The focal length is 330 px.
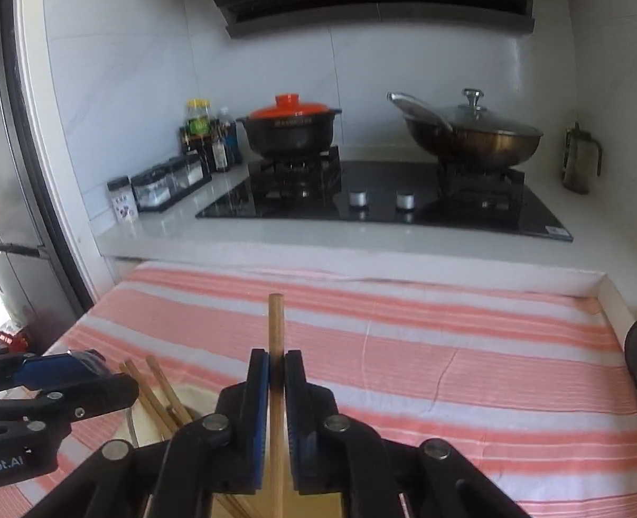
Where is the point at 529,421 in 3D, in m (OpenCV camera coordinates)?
(0.232, 0.165, 0.259)

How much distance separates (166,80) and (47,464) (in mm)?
1050

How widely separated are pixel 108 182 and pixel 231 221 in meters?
0.37

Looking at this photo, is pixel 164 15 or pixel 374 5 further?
pixel 164 15

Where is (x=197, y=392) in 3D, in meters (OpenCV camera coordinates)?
(-0.135, 0.153, 0.330)

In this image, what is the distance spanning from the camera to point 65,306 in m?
0.76

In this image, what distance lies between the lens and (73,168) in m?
0.56

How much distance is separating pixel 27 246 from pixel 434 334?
1057mm

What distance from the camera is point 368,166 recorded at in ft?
2.87

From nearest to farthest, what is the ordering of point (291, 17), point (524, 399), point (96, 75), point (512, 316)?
point (524, 399), point (512, 316), point (96, 75), point (291, 17)

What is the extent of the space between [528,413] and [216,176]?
98.3 cm

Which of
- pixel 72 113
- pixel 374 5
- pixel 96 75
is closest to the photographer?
pixel 72 113

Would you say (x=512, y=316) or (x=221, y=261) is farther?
(x=221, y=261)

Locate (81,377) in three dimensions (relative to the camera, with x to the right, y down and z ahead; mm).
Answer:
(-133, 67, 139)

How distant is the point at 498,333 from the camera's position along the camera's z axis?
0.38 metres

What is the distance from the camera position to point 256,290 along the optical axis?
50.0 centimetres

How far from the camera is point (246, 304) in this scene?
47.1 centimetres

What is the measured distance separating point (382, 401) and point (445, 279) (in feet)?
0.76

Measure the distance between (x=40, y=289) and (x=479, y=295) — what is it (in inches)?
47.05

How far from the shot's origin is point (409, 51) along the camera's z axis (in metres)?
0.79

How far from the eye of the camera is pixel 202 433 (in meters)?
0.07

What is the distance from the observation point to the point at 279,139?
0.68 m

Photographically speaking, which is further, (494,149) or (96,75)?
(96,75)
